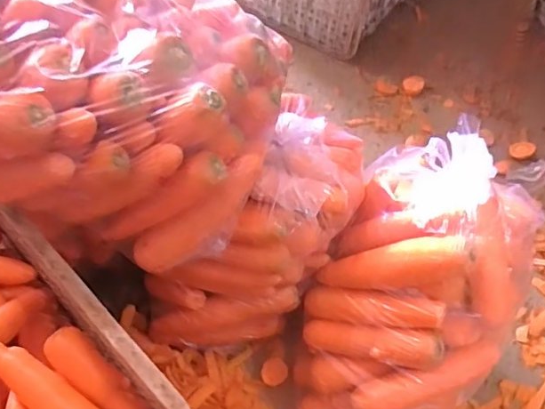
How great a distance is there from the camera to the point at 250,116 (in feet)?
1.767

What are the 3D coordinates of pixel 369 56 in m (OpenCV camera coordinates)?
(0.198, -0.301, 1.160)

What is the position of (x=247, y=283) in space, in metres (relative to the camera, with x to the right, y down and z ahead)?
(-0.031, 0.097, 0.636)

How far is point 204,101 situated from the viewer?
47.3 centimetres

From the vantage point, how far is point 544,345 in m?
0.827

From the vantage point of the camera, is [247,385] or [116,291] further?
[116,291]

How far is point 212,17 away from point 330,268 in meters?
0.329

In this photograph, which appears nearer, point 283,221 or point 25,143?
point 25,143

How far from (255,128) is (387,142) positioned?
55.7 cm

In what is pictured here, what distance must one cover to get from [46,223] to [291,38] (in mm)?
767

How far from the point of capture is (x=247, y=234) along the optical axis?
1.893 ft

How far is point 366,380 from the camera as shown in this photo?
2.171 ft

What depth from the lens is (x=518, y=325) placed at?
0.844 m

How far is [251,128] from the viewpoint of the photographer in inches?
21.44

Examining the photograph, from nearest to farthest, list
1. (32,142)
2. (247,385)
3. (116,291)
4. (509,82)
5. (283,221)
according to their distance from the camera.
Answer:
(32,142) → (283,221) → (247,385) → (116,291) → (509,82)

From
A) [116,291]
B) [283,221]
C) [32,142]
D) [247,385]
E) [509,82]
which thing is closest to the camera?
[32,142]

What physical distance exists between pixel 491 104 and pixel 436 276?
2.083 feet

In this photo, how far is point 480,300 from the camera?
62.0cm

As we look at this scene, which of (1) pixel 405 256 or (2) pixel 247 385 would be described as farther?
(2) pixel 247 385

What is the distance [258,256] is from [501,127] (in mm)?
695

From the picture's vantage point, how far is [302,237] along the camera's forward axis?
61.1 centimetres

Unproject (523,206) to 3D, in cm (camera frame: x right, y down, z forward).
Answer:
(30.5, 0.6, 67.3)

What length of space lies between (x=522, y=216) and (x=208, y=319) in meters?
0.407
